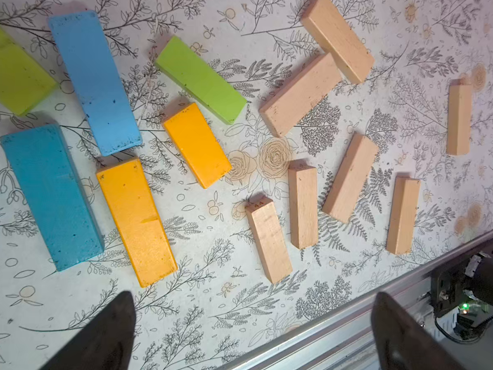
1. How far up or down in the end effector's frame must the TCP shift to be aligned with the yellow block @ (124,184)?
2.5 cm down.
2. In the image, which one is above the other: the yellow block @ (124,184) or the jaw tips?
The yellow block @ (124,184).
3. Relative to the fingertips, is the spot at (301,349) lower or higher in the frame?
Lower.
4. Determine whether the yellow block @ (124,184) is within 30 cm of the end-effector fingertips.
Yes.
